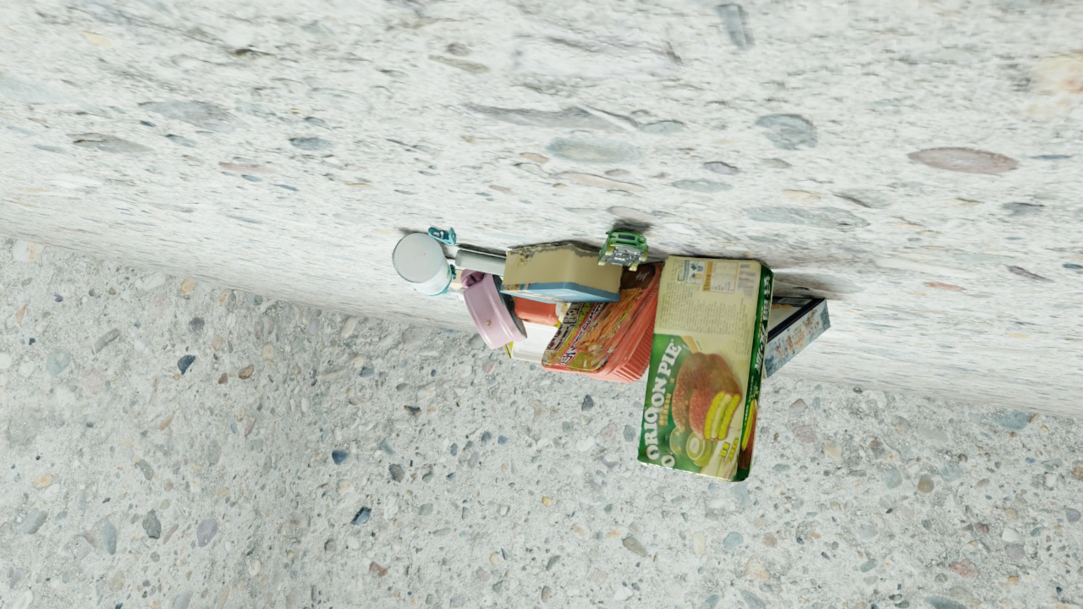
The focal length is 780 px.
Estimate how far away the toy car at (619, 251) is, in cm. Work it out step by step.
Edges: (599, 251), (648, 251)
True size parallel to the image plane: about 5.0 cm
Size in the image = 648 - 599 = 49 px
Distance = focal length * true size / size in the image = 780 * 5.0 / 49 = 79.6 cm
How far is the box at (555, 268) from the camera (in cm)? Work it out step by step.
Edges: (504, 269), (622, 275)
True size parallel to the image plane: about 14.7 cm
Size in the image = sqrt((622 - 504)^2 + (275 - 269)^2) = 118 px
Distance = focal length * true size / size in the image = 780 * 14.7 / 118 = 97.2 cm
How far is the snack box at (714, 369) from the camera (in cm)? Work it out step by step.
Edges: (717, 257), (691, 471)
True size parallel to the image plane: about 24.1 cm
Size in the image = sqrt((717 - 691)^2 + (471 - 257)^2) = 216 px
Distance = focal length * true size / size in the image = 780 * 24.1 / 216 = 87.0 cm
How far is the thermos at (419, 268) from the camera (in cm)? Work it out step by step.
Edges: (396, 244), (448, 289)
True size parallel to the image plane: about 9.9 cm
Size in the image = sqrt((448 - 396)^2 + (289 - 244)^2) = 69 px
Distance = focal length * true size / size in the image = 780 * 9.9 / 69 = 111.9 cm
